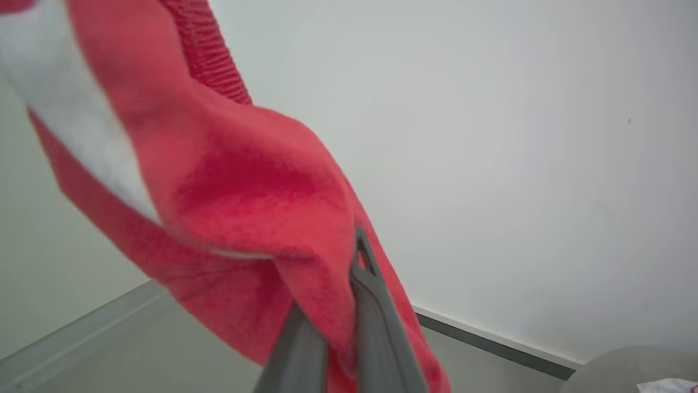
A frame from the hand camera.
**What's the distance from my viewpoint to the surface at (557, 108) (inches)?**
18.5 in.

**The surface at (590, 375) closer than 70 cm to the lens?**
Yes.

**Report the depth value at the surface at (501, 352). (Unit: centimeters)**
67.7 cm.

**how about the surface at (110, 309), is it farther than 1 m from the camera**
No.

